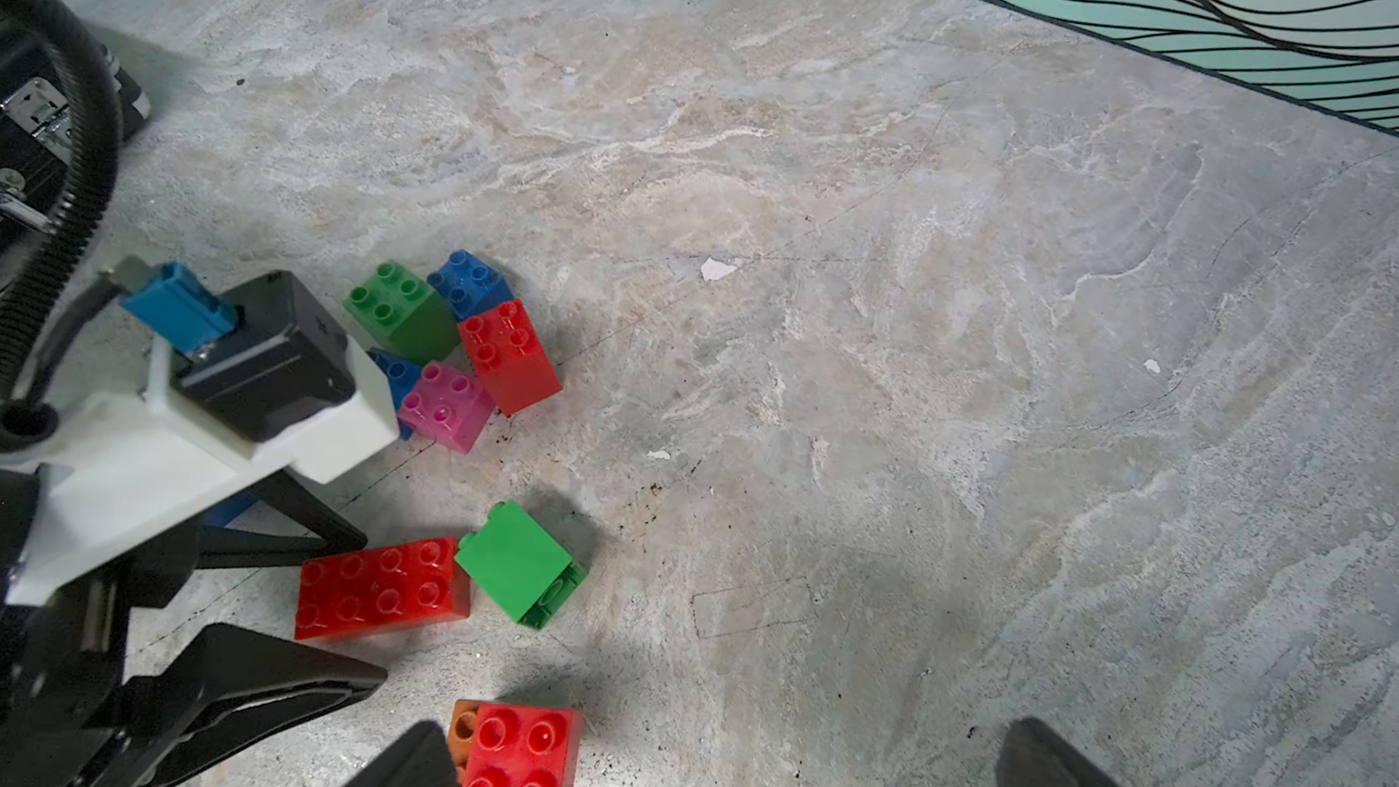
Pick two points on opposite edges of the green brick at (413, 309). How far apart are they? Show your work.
Real size ~ 3.4 cm
Edges: (379, 342), (433, 291)
Size in the image = sqrt((433 - 379)**2 + (342 - 291)**2) = 74 px
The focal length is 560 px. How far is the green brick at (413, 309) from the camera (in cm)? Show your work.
Distance from the camera = focal length * real size / size in the image = 560 * 3.4 / 74 = 25.7 cm
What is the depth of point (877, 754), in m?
0.237
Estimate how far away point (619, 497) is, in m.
0.275
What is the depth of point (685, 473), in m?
0.282
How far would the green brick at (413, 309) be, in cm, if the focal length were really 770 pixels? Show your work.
Distance from the camera = focal length * real size / size in the image = 770 * 3.4 / 74 = 35.4 cm
